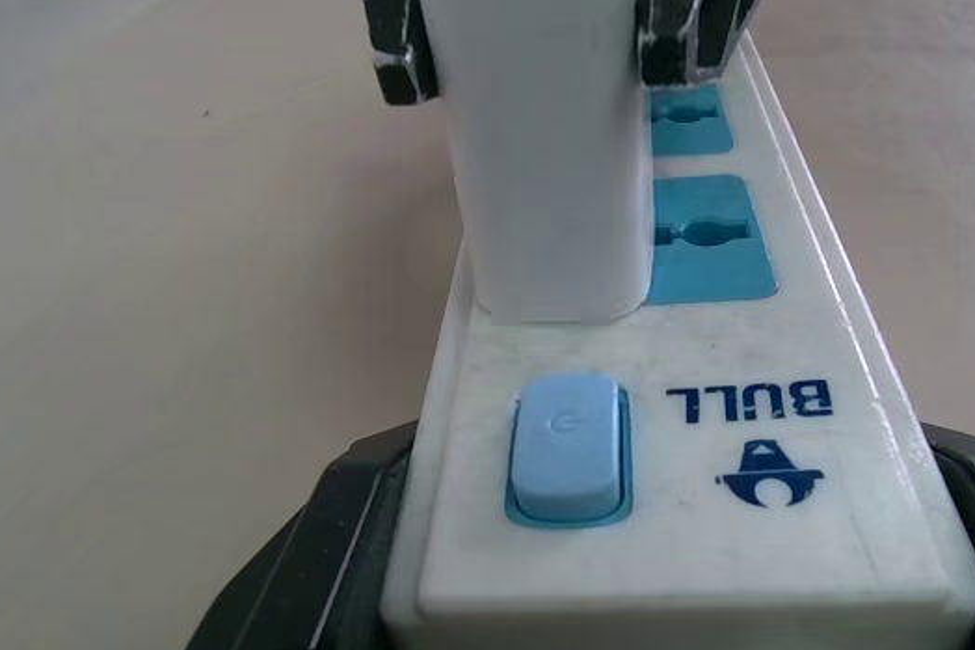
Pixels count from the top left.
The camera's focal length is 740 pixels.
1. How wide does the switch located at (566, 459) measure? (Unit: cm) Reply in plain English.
In reality, the switch located at (566, 459) is 1.1 centimetres wide.
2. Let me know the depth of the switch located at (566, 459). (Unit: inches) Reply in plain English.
The switch located at (566, 459) appears at a camera distance of 2.9 inches.
